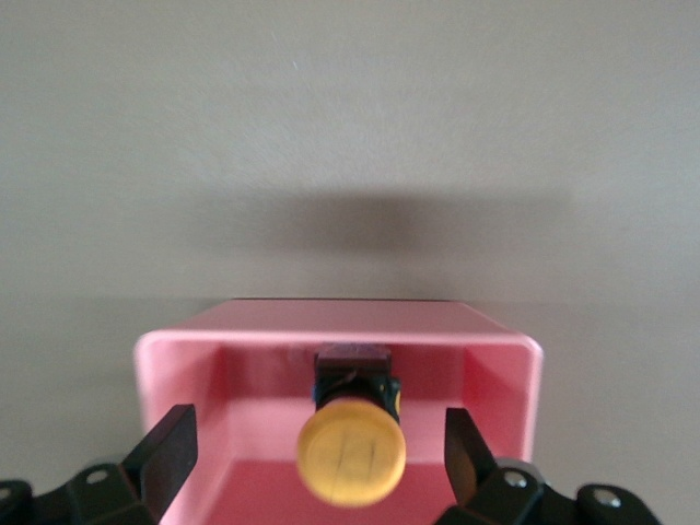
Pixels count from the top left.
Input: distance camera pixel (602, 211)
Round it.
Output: 0.21m
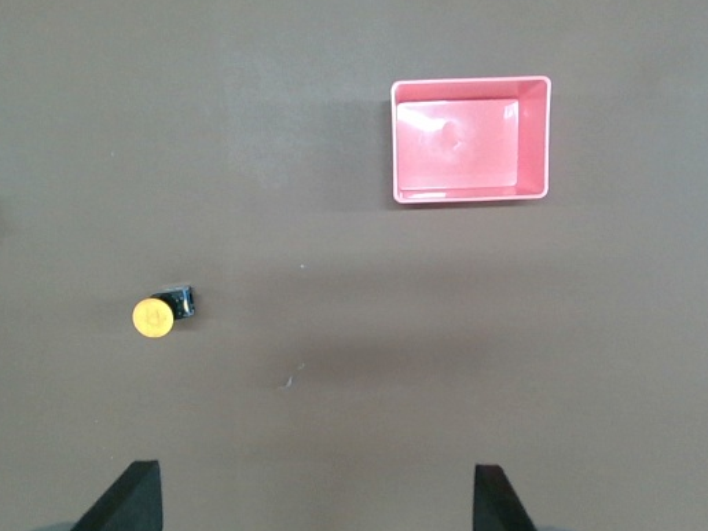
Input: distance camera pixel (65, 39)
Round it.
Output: 0.54m
